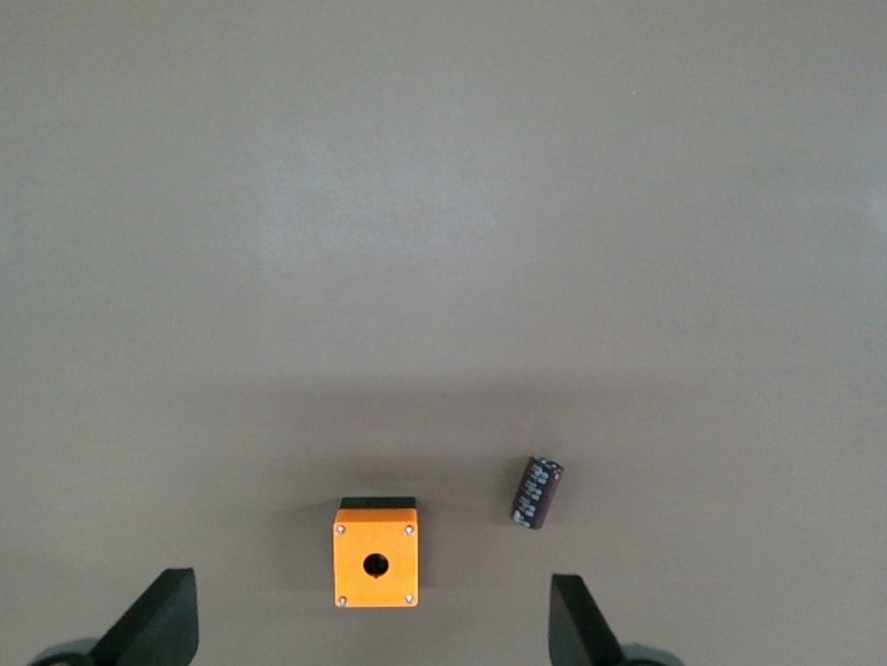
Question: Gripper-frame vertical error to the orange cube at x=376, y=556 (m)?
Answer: In the end effector's frame, the vertical correction needed to align with the orange cube at x=376, y=556 is 0.150 m down.

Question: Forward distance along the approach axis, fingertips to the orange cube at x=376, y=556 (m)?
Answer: Ignoring sideways offset, the orange cube at x=376, y=556 is ahead of the fingertips along the gripper's pointing direction by 0.360 m.

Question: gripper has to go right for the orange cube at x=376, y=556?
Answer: no

